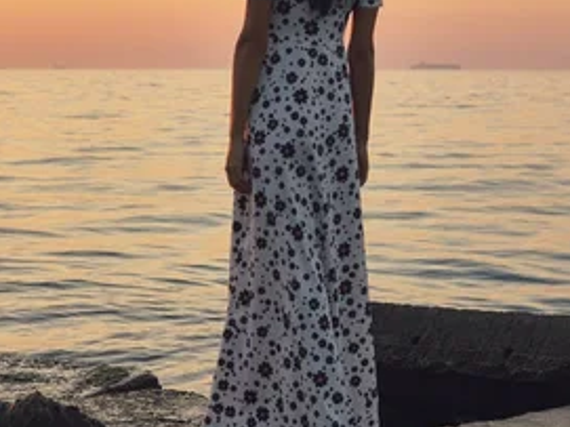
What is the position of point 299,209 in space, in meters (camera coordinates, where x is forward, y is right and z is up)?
(4.64, 0.04, 0.01)

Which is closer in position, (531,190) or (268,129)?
(268,129)

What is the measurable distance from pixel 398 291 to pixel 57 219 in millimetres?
7587

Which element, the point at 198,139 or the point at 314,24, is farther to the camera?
the point at 198,139

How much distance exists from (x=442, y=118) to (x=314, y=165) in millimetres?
51910

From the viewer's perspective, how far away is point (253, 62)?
15.3 ft

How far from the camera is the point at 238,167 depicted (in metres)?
4.66

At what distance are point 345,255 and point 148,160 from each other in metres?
28.5

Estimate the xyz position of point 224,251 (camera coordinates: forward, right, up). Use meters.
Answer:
(18.18, -0.73, -0.45)

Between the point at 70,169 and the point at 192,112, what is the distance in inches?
1207

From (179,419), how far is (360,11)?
211 centimetres

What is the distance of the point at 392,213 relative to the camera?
22.8 metres

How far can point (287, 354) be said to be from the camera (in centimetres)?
465

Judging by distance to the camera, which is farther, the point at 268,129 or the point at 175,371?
the point at 175,371

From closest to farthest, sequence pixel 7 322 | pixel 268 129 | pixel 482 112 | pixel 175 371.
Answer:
pixel 268 129, pixel 175 371, pixel 7 322, pixel 482 112

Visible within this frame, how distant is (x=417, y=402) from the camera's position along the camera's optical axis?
6537 millimetres

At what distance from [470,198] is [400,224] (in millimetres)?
4031

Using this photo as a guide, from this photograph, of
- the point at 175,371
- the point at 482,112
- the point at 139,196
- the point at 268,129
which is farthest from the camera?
the point at 482,112

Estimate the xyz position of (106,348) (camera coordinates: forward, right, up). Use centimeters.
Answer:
(1197, -141, -106)

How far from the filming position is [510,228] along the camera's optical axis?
69.9 feet

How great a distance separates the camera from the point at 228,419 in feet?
15.6

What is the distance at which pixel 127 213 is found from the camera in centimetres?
2235

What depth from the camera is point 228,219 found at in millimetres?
22117
